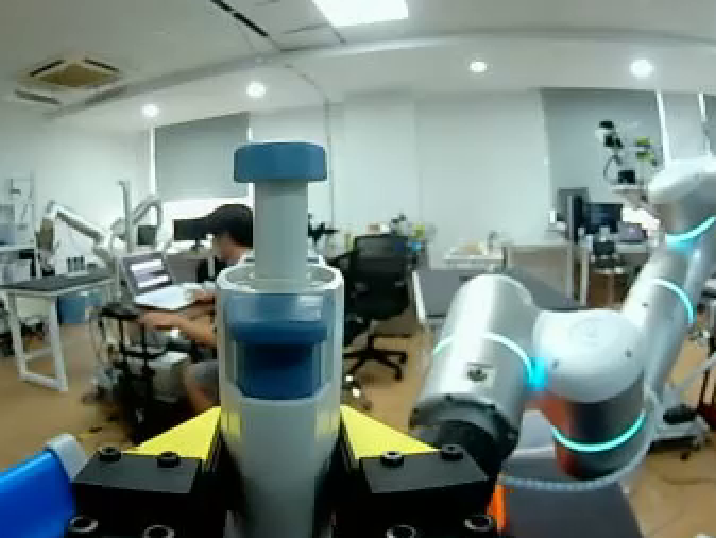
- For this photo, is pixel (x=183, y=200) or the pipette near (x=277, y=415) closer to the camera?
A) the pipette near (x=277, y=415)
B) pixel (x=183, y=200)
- A)
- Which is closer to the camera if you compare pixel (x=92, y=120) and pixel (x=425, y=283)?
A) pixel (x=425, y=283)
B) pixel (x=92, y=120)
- A)
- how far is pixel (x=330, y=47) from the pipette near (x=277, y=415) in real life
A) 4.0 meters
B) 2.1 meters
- A)
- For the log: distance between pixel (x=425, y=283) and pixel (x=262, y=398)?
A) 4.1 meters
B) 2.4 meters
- B)
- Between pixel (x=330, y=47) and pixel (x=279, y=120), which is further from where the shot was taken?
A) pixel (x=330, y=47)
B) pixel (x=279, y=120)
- B)
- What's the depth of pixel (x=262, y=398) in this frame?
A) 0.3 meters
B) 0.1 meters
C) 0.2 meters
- B)
